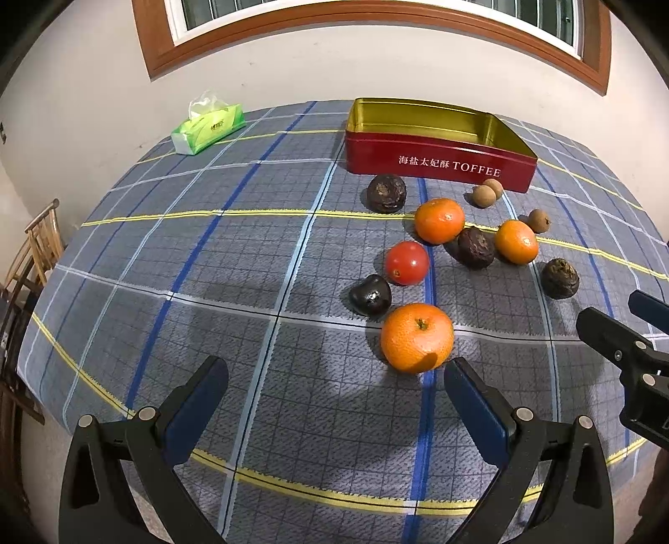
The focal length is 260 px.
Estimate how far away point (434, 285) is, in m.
0.180
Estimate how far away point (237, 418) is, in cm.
13.6
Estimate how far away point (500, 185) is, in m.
0.220
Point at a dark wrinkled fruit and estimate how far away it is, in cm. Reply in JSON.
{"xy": [386, 191], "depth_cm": 21.8}
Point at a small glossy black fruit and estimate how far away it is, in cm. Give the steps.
Pixel: (370, 297)
Edges: (355, 309), (389, 285)
Apparent size = √((389 - 355)² + (309 - 285)²) = 42 px
Actual size ≈ 2.6 cm
Distance = focal length × actual size / apparent size = 260 × 2.6 / 42 = 16.1 cm
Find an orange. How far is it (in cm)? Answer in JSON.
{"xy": [417, 335], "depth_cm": 12.8}
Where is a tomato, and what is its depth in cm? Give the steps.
Pixel: (407, 261)
Edges: (407, 241), (407, 285)
Apparent size = 285 - 241 = 44 px
Actual size ≈ 3.0 cm
Distance = focal length × actual size / apparent size = 260 × 3.0 / 44 = 17.7 cm
